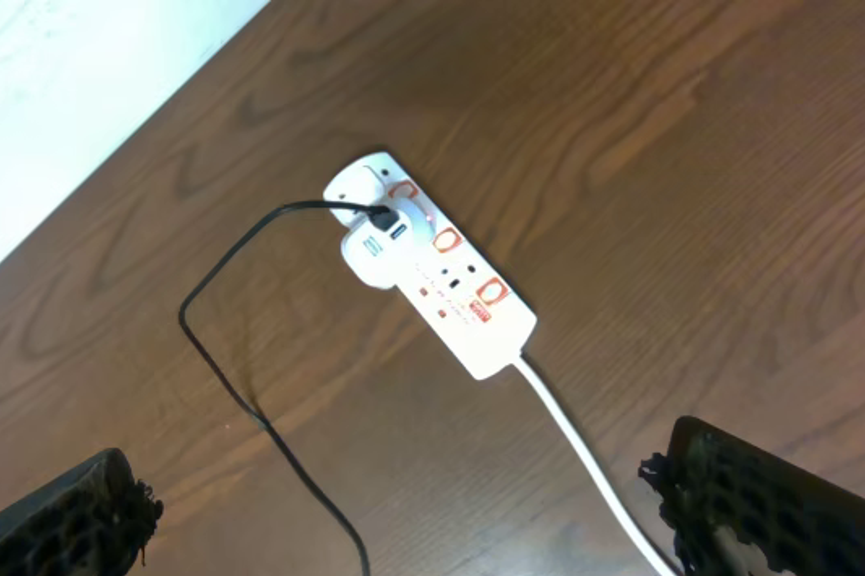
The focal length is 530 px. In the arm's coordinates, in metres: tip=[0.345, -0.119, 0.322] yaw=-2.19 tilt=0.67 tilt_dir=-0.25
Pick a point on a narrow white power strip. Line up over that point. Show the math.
Narrow white power strip: pixel (408, 252)
Going straight down, the gripper lands at: (501, 413)
Error right in the picture ~ -0.061 m
Error up in the picture ~ 0.119 m
Picture right, in the arm's axes = (cos(yaw), sin(yaw)) = (cos(-2.19), sin(-2.19)) = (-0.580, -0.814)
Picture up, in the arm's axes = (-sin(yaw), cos(yaw)) = (0.814, -0.580)
Move = error right * picture right + error up * picture up = -0.061 * (-0.580, -0.814) + 0.119 * (0.814, -0.580) = (0.132, -0.019) m
New position = tip + move = (0.345, -0.119) + (0.132, -0.019) = (0.477, -0.138) m
Distance to move = sqrt(0.132**2 + (-0.019)**2) = 0.133 m
Lined up before the move (within 0.02 m)? 0.133 >= 0.02, so no
